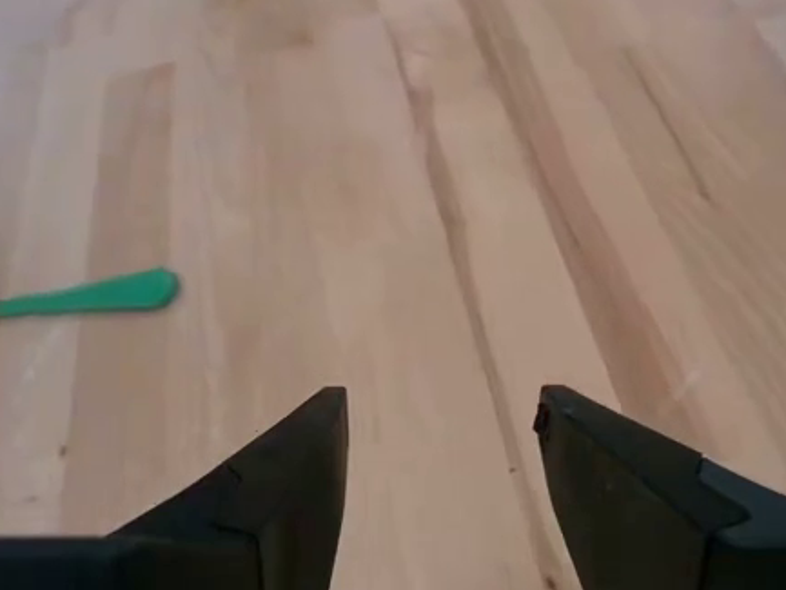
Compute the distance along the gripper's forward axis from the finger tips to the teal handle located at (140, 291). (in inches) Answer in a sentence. The approach depth from the fingertips to the teal handle located at (140, 291) is about 7.0 inches.
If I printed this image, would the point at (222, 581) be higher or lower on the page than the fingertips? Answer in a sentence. The point at (222, 581) is lower in the image.
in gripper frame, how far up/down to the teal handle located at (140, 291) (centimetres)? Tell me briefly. You'd move 3.2 centimetres down.
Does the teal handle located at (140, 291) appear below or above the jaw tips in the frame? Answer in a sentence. In the frame, the teal handle located at (140, 291) is above the jaw tips.
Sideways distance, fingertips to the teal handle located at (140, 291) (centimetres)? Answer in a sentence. Compared with the fingertips, the teal handle located at (140, 291) sits off to the side by 13.5 centimetres to the left.
